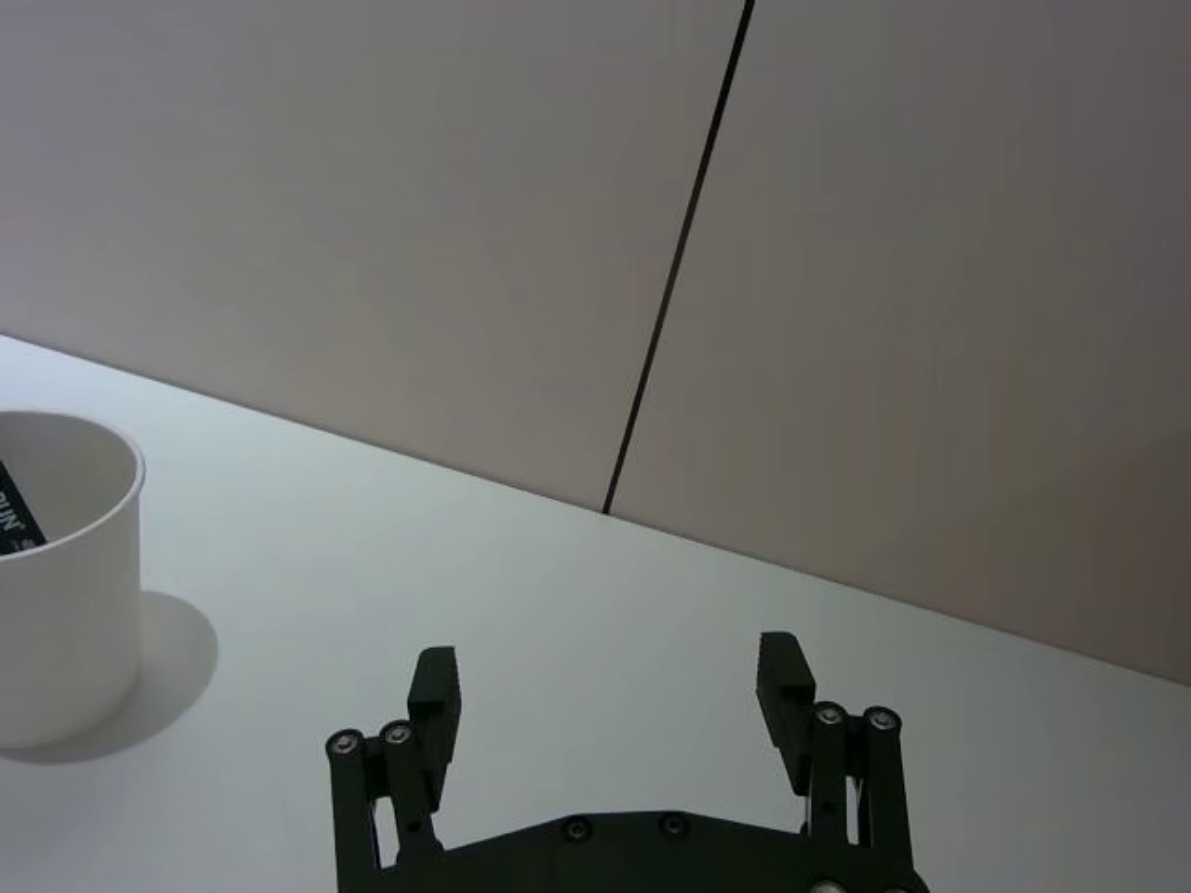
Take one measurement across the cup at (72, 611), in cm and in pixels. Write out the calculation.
Real size ≈ 12.9 cm
Endpoints: (72, 417), (72, 735)
Apparent size = 735 - 417 = 318 px
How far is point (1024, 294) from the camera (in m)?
0.366
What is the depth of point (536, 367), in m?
0.448
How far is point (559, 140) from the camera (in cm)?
37.5
